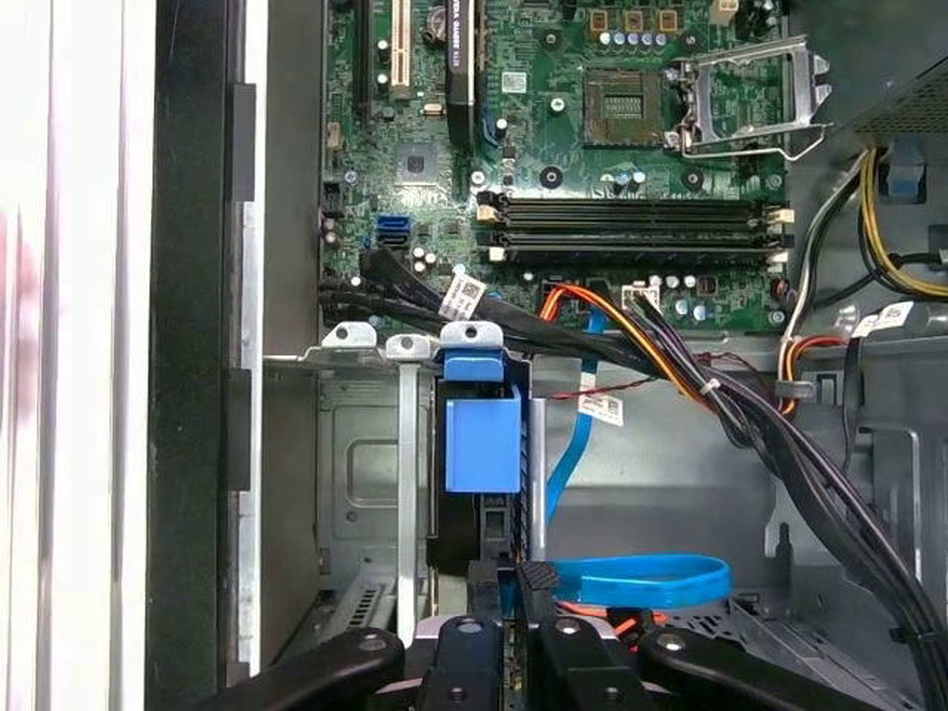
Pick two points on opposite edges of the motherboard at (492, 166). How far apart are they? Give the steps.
Physical size ≈ 24.5 cm
Opposite edges: (323, 166), (784, 166)
Size in the image = 784 − 323 = 461 px
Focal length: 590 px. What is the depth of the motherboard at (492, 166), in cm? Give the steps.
Depth = focal length × physical size ÷ size in the image = 590 × 24.5 ÷ 461 = 31.4 cm
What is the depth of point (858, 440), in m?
0.257
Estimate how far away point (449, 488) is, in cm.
16.3
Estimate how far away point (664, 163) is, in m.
0.312
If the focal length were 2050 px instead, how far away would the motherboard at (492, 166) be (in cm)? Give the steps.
Depth = focal length × physical size ÷ size in the image = 2050 × 24.5 ÷ 461 = 108.9 cm
